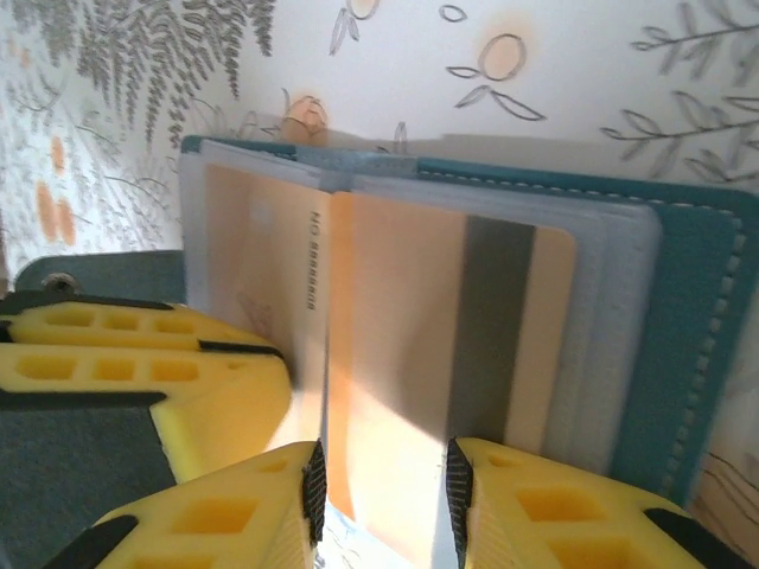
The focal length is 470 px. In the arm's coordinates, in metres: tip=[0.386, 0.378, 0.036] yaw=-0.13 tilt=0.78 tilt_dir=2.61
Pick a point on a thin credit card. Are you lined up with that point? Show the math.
Thin credit card: at (448, 299)
Going straight down, the gripper lands at: (419, 442)
Gap right in the picture ≈ 0.008 m
Gap up in the picture ≈ 0.033 m
Picture right, in the arm's axes = (cos(yaw), sin(yaw)) = (cos(-0.13), sin(-0.13)) = (0.992, -0.130)
Picture up, in the arm's axes = (-sin(yaw), cos(yaw)) = (0.130, 0.992)
Move = gap right * picture right + gap up * picture up = 0.008 * (0.992, -0.130) + 0.033 * (0.130, 0.992) = (0.012, 0.032) m
New position = tip + move = (0.386, 0.378) + (0.012, 0.032) = (0.398, 0.410) m
Distance to move = sqrt(0.012^2 + 0.032^2) = 0.034 m
Lined up (within 0.02 m)? 0.034 >= 0.02, so no
